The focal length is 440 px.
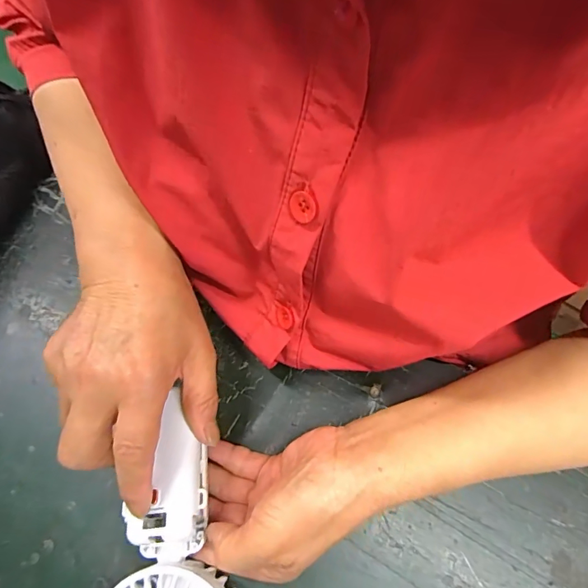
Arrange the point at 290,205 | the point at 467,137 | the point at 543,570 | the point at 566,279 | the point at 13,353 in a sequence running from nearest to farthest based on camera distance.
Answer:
the point at 467,137 < the point at 566,279 < the point at 290,205 < the point at 543,570 < the point at 13,353

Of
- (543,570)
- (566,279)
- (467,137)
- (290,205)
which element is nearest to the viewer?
(467,137)

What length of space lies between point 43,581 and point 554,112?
1.218ft

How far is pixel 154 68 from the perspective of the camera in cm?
21.0

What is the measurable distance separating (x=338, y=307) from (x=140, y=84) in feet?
0.47

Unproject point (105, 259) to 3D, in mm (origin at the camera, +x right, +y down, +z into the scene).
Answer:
(-109, -19, 264)

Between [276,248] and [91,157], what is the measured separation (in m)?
0.14

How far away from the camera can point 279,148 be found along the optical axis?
20.3 centimetres

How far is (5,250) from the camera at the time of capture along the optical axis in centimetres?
39.8

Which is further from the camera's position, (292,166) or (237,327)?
(237,327)

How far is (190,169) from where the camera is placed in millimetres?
239

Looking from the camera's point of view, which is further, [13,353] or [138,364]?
[13,353]

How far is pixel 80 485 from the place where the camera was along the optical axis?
1.000 ft

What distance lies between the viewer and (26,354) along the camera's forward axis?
0.35 m

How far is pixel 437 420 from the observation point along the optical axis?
23.1 cm

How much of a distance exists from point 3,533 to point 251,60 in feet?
1.08

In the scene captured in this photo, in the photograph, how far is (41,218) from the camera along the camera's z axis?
41.2 cm

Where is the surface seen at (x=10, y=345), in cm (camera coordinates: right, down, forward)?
(-22.3, 4.3, 35.8)

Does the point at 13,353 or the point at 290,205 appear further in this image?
the point at 13,353

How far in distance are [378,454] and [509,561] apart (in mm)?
134

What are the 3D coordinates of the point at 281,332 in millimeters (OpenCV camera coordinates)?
(-7, 26, 279)

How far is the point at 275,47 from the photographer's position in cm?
17.8

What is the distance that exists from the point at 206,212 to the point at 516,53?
163 millimetres
